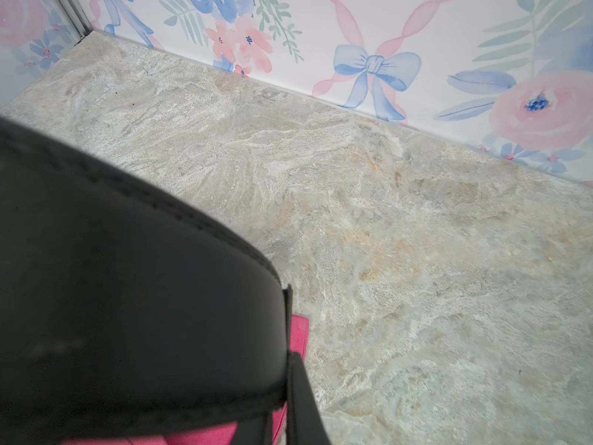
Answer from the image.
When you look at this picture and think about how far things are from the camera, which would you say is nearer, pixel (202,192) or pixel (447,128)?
pixel (202,192)

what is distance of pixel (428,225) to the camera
410mm

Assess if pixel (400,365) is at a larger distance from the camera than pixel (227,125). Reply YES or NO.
NO

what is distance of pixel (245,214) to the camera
392mm

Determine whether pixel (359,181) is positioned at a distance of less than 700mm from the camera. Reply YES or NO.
YES

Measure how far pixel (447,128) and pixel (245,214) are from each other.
415mm

